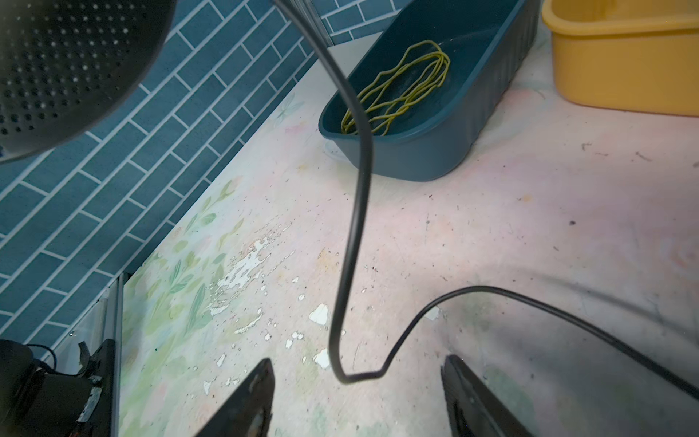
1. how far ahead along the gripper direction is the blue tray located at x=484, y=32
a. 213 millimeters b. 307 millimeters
b.
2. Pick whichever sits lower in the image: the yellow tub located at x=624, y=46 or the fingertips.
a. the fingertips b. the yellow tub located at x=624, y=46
a.
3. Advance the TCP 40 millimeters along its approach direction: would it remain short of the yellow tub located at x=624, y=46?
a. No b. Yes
b.
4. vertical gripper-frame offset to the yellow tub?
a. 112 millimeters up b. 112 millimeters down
a.
